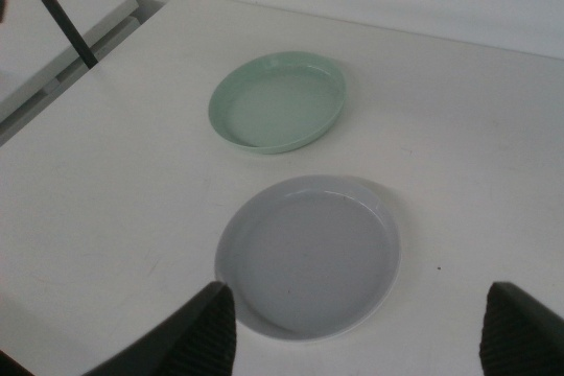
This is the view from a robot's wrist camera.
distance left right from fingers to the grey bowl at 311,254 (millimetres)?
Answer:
28 millimetres left
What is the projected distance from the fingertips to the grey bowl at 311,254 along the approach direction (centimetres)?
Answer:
~32.4 centimetres
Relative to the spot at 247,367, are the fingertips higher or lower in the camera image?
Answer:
higher
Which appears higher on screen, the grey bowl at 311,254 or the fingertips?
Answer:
the grey bowl at 311,254
